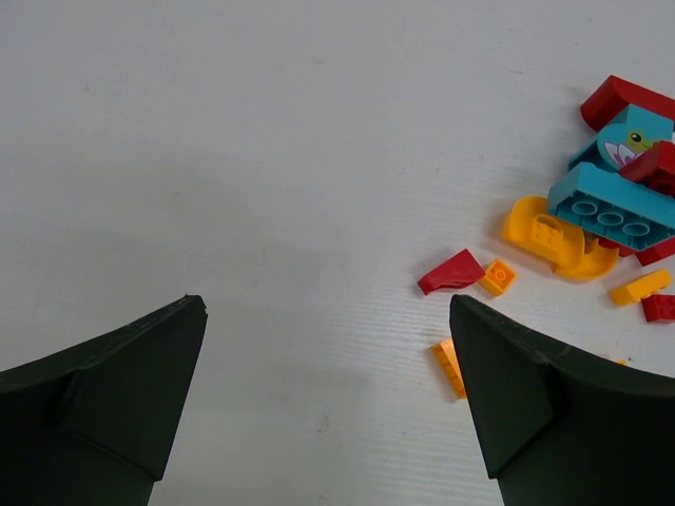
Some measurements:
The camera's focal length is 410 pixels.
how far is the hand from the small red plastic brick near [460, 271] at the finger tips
0.112 meters.
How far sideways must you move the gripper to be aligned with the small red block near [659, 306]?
Right: 0.199 meters.
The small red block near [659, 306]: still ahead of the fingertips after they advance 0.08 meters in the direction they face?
No.
